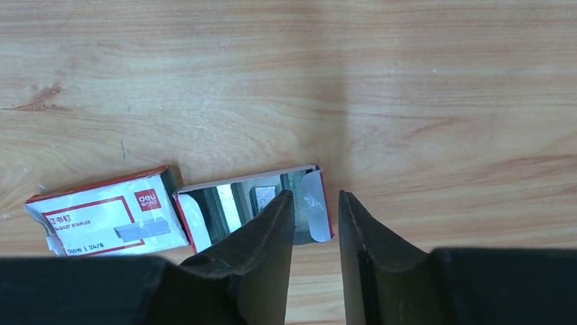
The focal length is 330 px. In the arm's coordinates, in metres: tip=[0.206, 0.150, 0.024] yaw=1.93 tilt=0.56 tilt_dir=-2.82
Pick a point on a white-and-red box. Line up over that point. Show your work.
White-and-red box: at (110, 217)
Going straight down, the gripper lands at: (303, 197)
Offset right in the image ≈ -0.091 m
Offset up in the image ≈ -0.007 m
Image right, in the arm's axes = (cos(yaw), sin(yaw)) = (cos(1.93), sin(1.93)) = (-0.352, 0.936)
Image up, in the arm's axes = (-sin(yaw), cos(yaw)) = (-0.936, -0.352)
Move = offset right × image right + offset up × image up = -0.091 × (-0.352, 0.936) + (-0.007) × (-0.936, -0.352) = (0.039, -0.083) m
Goal = tip + move = (0.206, 0.150) + (0.039, -0.083) = (0.245, 0.067) m
Distance to move = √(0.039² + (-0.083)²) = 0.092 m
Lined up already (within 0.02 m)? 0.092 ≥ 0.02, so no
